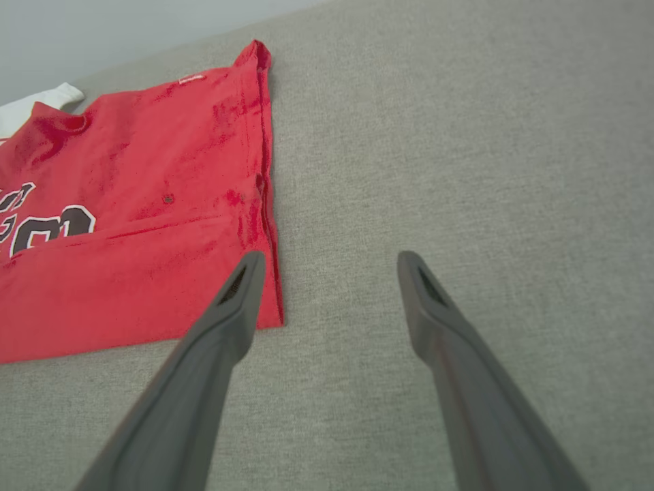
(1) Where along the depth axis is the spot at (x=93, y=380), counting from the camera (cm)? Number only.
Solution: 20.4
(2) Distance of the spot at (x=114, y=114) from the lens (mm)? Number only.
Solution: 296
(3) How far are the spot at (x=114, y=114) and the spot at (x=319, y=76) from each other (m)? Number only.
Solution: 0.189
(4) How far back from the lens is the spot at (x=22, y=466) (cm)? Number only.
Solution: 19.7
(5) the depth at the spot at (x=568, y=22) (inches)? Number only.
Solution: 9.8
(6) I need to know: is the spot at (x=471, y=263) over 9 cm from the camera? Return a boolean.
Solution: true
